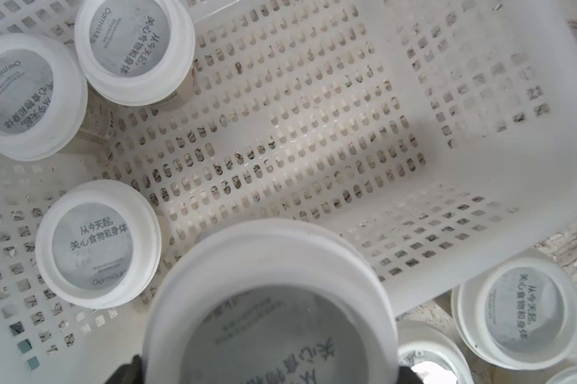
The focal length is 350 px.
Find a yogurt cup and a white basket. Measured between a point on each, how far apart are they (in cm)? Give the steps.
Yogurt cup: at (134, 28), depth ≈ 20.9 cm
White basket: at (392, 111), depth ≈ 28.2 cm
Difference in the image plane ≈ 18.6 cm
Depth difference = 28.2 - 20.9 = 7.3 cm
Total distance = √(difference in the image plane² + depth difference²) = √(18.6² + 7.3²) = 20.0 cm
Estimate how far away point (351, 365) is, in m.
0.08
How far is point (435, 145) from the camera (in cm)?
26.7
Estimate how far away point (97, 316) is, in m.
0.25
